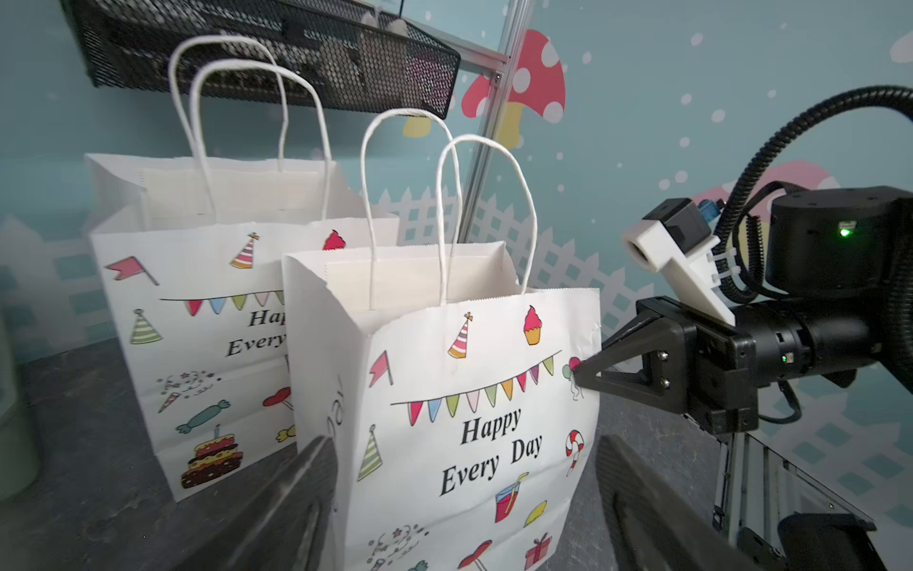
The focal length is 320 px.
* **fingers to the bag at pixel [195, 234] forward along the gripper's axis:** 5.4 in
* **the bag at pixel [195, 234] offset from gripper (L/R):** Left: 6.9 in
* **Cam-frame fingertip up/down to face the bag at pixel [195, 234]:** Up
